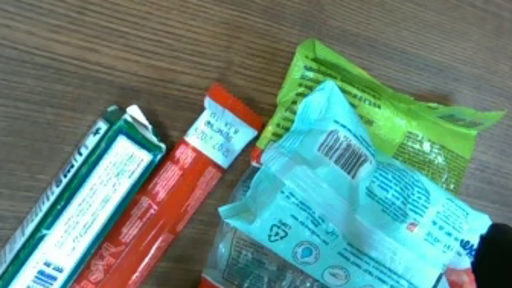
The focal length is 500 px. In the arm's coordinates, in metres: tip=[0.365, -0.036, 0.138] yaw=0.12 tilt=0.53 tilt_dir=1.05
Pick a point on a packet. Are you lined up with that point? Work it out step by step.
Packet: pixel (168, 198)
Going straight down, the gripper lands at: (136, 146)
Error right in the image ≈ 0.018 m
Error up in the image ≈ -0.030 m
Image right, in the arm's axes = (cos(yaw), sin(yaw)) = (cos(0.12), sin(0.12)) = (0.993, 0.120)
Image up, in the arm's axes = (-sin(yaw), cos(yaw)) = (-0.120, 0.993)
Move = error right · image right + error up · image up = 0.018 · (0.993, 0.120) + (-0.030) · (-0.120, 0.993) = (0.021, -0.028) m
Target = tip + move = (0.365, -0.036) + (0.021, -0.028) = (0.386, -0.064) m
Length of the move = √(0.021² + (-0.028)²) = 0.035 m
Lined up (within 0.02 m)? 0.035 ≥ 0.02, so no
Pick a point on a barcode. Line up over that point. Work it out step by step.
Barcode: pixel (342, 150)
Going straight down, the gripper lands at: (136, 146)
Error right in the image ≈ 0.091 m
Error up in the image ≈ -0.005 m
Image right, in the arm's axes = (cos(yaw), sin(yaw)) = (cos(0.12), sin(0.12)) = (0.993, 0.120)
Image up, in the arm's axes = (-sin(yaw), cos(yaw)) = (-0.120, 0.993)
Move = error right · image right + error up · image up = 0.091 · (0.993, 0.120) + (-0.005) · (-0.120, 0.993) = (0.091, 0.006) m
Target = tip + move = (0.365, -0.036) + (0.091, 0.006) = (0.456, -0.030) m
Length of the move = √(0.091² + 0.006²) = 0.091 m
Already lined up (within 0.02 m)? 0.091 ≥ 0.02, so no
